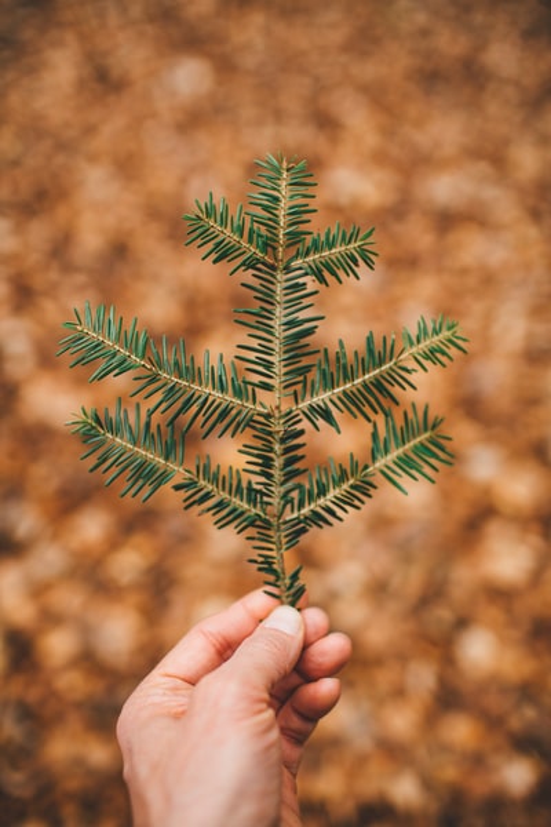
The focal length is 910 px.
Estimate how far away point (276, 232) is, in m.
0.391
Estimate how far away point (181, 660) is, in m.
0.534
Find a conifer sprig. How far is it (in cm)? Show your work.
Location: (266, 383)
Edge pixels: (266, 586), (312, 177)
Size in the image = √((312 − 266)² + (586 − 177)²) = 412 px
True size ≈ 18.0 cm
Depth = focal length × true size / size in the image = 910 × 18.0 / 412 = 39.8 cm
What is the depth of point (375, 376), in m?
0.396
